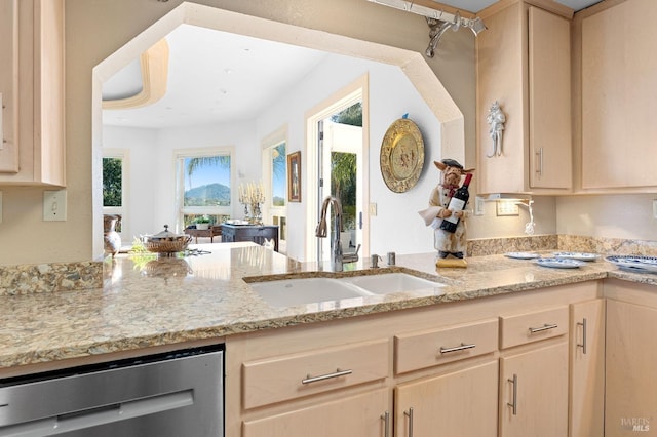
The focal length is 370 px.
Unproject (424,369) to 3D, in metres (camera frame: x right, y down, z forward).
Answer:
(0.32, 0.50, 1.22)

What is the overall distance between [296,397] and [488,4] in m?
2.14

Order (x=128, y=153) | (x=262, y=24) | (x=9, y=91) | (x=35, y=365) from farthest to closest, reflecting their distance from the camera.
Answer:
(x=128, y=153) → (x=262, y=24) → (x=9, y=91) → (x=35, y=365)

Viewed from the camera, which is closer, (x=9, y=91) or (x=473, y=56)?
(x=9, y=91)

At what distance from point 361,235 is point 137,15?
2292mm

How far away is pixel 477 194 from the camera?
212 centimetres

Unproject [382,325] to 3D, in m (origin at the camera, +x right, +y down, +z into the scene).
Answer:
(0.17, 0.34, 1.16)

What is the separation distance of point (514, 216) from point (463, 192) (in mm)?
772

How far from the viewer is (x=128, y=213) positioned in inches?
269

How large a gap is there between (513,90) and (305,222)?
2738 mm

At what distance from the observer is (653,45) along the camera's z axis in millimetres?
1738

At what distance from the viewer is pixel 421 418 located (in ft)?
3.93

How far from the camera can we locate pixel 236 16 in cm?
153

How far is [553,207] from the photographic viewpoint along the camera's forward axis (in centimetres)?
245

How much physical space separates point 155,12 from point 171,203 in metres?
5.94

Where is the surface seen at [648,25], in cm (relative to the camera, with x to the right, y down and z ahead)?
(153, -92, 175)

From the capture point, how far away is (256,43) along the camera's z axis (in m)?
3.30

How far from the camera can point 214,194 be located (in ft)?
22.6

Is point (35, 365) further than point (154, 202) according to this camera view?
No

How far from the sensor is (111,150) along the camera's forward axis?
6730 mm

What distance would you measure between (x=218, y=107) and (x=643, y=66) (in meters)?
5.06

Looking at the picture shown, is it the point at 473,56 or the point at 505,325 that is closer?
the point at 505,325

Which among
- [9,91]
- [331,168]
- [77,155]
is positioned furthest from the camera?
[331,168]
